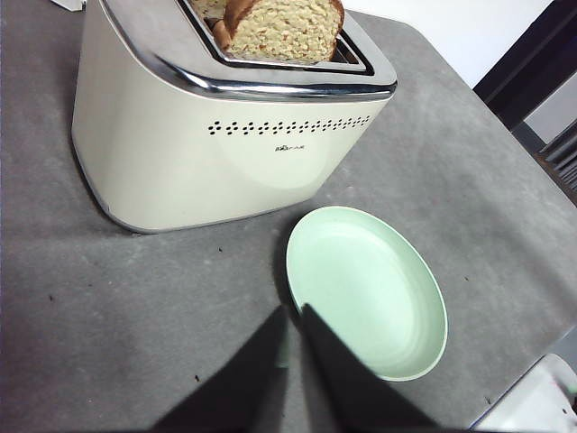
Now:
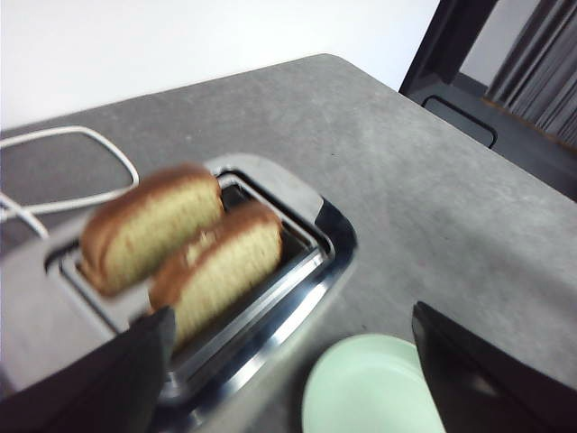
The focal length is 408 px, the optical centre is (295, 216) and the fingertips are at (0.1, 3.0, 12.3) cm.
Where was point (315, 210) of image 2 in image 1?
[370, 50]
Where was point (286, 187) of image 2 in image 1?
[352, 27]
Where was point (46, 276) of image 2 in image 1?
out of view
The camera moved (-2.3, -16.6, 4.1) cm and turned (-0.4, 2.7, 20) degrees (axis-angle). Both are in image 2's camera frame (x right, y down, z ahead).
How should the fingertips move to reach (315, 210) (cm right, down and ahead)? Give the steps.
Same point in image 1: (370, 50)
Lens distortion: small
With the camera's turn undone = (370, 50) rotated by (0.4, -2.7, -20) degrees = (289, 35)
Shift in y = 35 - 210 = -175 px
Pixels from centre = 35 - 216 = -181 px
Depth = (focal length * move down - pixels from centre * move ahead) / shift = (408 * (-16.6) - (-181) * 4.1) / (-175) = (-6772.8 - (-742.1)) / (-175) = -6030.7 / (-175) = 34.5 cm
Right of the camera = (x - centre x) * depth / focal length = (315 - 295) * 34.5 / 408 = 1.7 cm
Down from the camera = (y - centre y) * depth / focal length = (210 - 216) * 34.5 / 408 = -0.5 cm
Offset = (right, down, depth) - fingertips = (1.7, -0.5, 34.5) - (0.1, 3.0, 12.3) = (1.6, -3.5, 22.2) cm
Is that point where the fingertips would close? no
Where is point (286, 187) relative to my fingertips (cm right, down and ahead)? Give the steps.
Same point in image 1: (352, 27)
Lens distortion: small
With the camera's turn undone = (352, 27) rotated by (0.4, -2.7, -20) degrees = (265, 19)
Shift in y = 19 - 187 = -168 px
Pixels from centre = 19 - 216 = -197 px
Depth = (focal length * move down - pixels from centre * move ahead) / shift = (408 * (-16.6) - (-197) * 4.1) / (-168) = (-6772.8 - (-807.7)) / (-168) = -5965.1 / (-168) = 35.5 cm
Right of the camera = (x - centre x) * depth / focal length = (286 - 295) * 35.5 / 408 = -0.8 cm
Down from the camera = (y - centre y) * depth / focal length = (187 - 216) * 35.5 / 408 = -2.5 cm
Offset = (right, down, depth) - fingertips = (-0.8, -2.5, 35.5) - (0.1, 3.0, 12.3) = (-0.9, -5.5, 23.2) cm
Is that point where the fingertips would close? no
